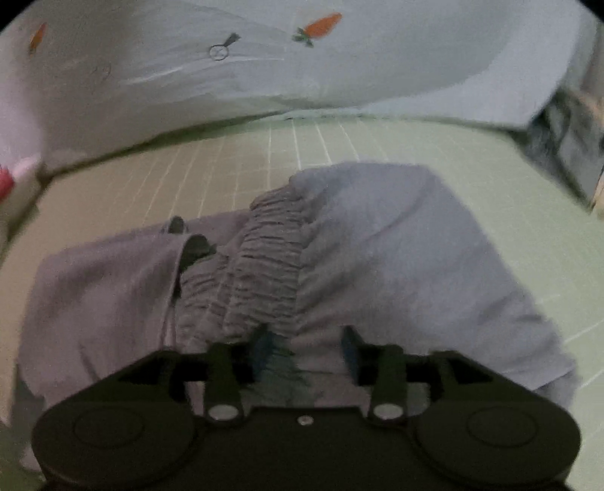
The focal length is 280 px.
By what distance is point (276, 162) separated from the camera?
359 millimetres

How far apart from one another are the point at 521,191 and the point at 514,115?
210mm

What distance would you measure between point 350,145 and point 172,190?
0.855 feet

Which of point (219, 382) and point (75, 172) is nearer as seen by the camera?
point (219, 382)

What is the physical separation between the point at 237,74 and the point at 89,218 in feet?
0.996

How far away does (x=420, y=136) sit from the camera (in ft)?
1.321

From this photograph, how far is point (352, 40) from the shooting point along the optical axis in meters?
0.301

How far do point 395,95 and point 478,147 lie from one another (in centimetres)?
16.8

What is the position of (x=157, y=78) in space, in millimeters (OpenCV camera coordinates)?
(-216, -261, 294)

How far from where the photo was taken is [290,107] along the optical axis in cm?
39.8

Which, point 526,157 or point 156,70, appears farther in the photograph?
point 526,157

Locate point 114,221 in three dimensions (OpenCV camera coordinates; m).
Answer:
(-0.261, -0.052, 0.307)

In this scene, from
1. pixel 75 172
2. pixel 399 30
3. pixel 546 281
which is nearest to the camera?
pixel 546 281

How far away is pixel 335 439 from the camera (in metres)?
0.047

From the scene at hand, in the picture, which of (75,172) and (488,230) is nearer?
(488,230)

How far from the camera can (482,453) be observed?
0.118ft

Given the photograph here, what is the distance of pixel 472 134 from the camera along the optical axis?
42.1 centimetres

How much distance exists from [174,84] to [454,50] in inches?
17.69

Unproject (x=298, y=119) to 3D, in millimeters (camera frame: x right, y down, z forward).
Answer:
(-17, -236, 428)

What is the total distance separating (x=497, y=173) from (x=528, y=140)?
16.5cm

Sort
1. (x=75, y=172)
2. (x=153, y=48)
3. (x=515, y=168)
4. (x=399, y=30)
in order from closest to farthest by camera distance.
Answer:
1. (x=153, y=48)
2. (x=399, y=30)
3. (x=515, y=168)
4. (x=75, y=172)

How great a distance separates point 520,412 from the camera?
0.143 ft

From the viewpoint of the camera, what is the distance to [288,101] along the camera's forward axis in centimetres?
38.5
